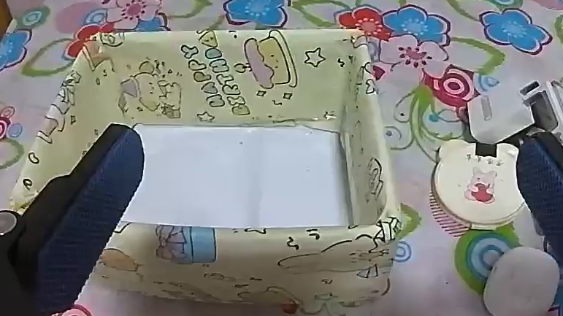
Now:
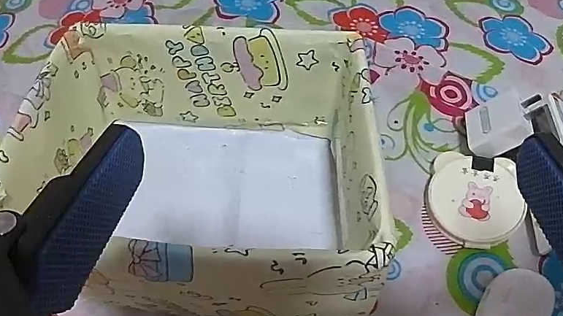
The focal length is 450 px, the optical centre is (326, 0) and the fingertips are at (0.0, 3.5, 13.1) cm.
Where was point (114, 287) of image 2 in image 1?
[142, 273]
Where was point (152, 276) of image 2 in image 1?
[178, 258]
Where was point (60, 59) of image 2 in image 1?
[83, 67]
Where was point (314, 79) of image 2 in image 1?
[322, 75]
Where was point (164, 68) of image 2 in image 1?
[181, 72]
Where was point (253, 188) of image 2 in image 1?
[270, 179]
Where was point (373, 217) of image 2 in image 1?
[380, 196]
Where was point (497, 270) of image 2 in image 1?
[503, 250]
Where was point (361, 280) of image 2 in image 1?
[371, 255]
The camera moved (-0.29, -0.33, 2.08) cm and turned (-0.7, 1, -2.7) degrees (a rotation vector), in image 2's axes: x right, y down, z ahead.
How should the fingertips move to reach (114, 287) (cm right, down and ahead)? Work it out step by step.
Match in image 1: (142, 273)
Lens distortion: too large to triangulate
Estimated depth ≈ 16.5 cm
Right of the camera ≈ -10.2 cm
Down from the camera ≈ 13.8 cm
Offset = (right, down, depth) - fingertips = (-10.2, 13.8, 16.5) - (0.0, 3.5, 13.1) = (-10.2, 10.3, 3.4) cm
Is that point where the fingertips would close? no
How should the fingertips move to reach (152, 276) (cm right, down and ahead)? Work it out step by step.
Match in image 1: (178, 258)
Lens distortion: too large to triangulate
Estimated depth ≈ 15.2 cm
Right of the camera ≈ -7.3 cm
Down from the camera ≈ 11.5 cm
Offset = (right, down, depth) - fingertips = (-7.3, 11.5, 15.2) - (0.0, 3.5, 13.1) = (-7.3, 8.0, 2.1) cm
Is that point where the fingertips would close? no
